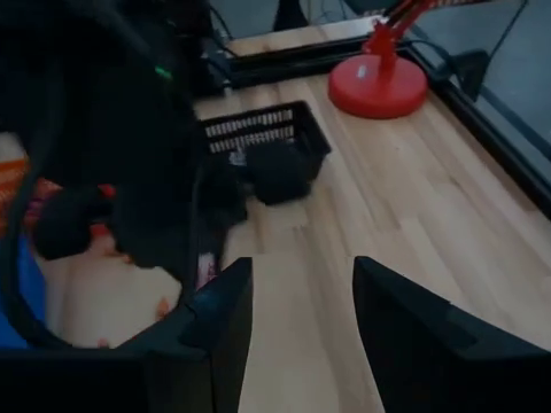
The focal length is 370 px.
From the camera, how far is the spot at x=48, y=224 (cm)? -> 23.1 centimetres
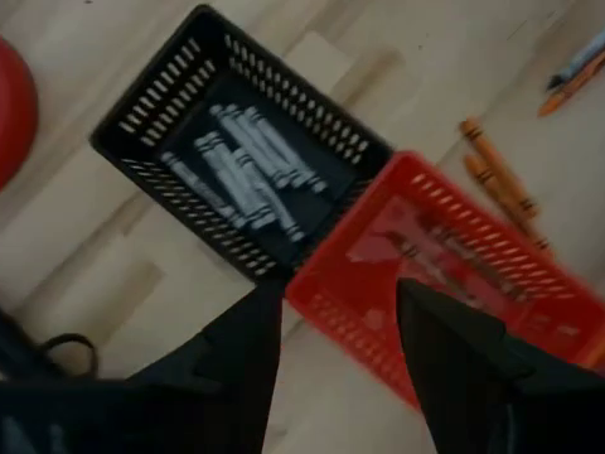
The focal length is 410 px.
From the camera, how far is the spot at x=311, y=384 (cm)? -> 28.2 centimetres
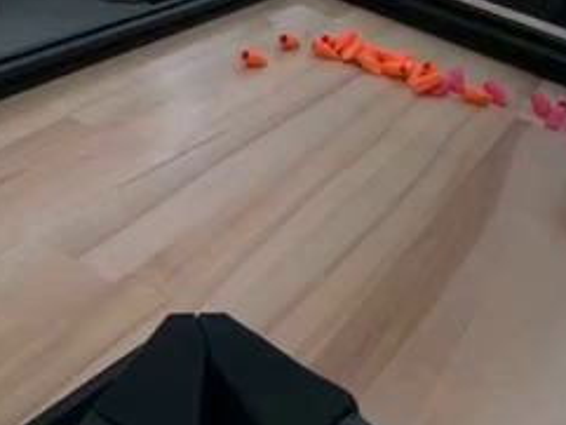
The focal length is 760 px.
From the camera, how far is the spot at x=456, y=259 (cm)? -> 43.8 centimetres
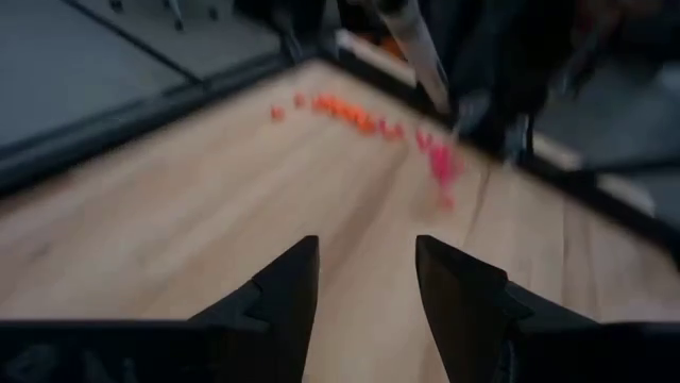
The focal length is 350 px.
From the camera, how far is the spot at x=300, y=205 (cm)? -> 39.8 centimetres
